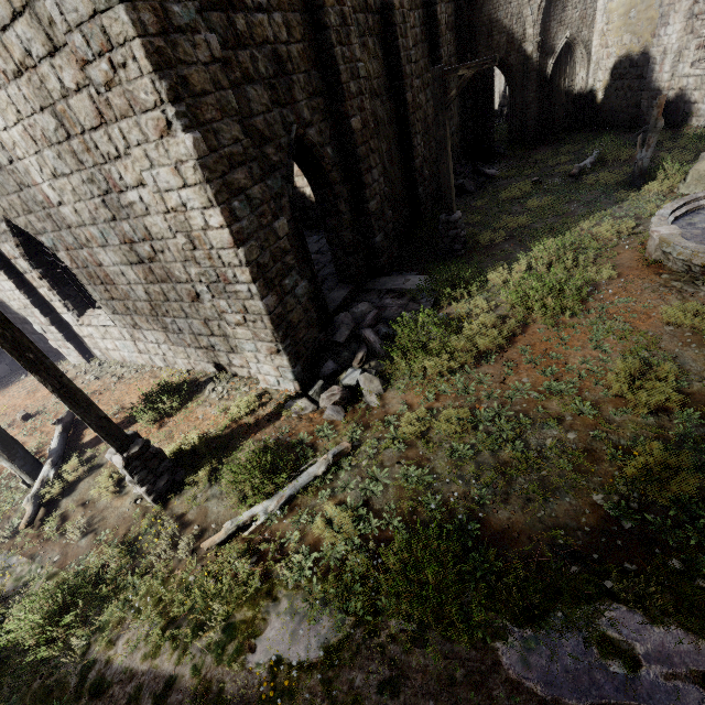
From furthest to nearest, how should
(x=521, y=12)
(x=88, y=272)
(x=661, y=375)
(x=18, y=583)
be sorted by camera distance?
(x=521, y=12)
(x=88, y=272)
(x=18, y=583)
(x=661, y=375)

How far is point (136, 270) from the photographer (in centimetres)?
797

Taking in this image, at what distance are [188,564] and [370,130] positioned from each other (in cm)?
1042

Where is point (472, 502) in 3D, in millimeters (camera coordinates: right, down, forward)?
(1652, 2078, 4871)

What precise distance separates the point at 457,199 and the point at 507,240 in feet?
20.1

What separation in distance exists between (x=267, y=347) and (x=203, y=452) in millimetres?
2366

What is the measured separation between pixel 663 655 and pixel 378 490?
332 centimetres

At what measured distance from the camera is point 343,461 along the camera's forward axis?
5.96 metres

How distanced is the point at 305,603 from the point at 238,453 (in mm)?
2848

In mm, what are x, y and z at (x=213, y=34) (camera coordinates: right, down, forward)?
(-1992, -4543, 5039)

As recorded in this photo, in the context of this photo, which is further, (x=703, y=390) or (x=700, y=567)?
(x=703, y=390)

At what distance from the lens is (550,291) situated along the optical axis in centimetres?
743

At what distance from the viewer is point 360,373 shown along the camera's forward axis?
7.18 meters

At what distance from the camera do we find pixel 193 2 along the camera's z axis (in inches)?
188

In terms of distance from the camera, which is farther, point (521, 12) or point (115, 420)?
point (521, 12)

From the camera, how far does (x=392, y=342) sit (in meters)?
7.98

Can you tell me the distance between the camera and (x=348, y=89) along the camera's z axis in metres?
8.29

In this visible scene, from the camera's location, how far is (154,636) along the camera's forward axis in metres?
4.56

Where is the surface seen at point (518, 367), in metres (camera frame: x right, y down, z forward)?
(3.05, 0.27, 6.49)

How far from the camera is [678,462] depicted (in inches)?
174

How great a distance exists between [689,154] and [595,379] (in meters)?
12.8

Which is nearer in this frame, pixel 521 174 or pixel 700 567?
pixel 700 567

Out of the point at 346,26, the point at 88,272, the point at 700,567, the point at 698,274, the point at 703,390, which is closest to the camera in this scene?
the point at 700,567
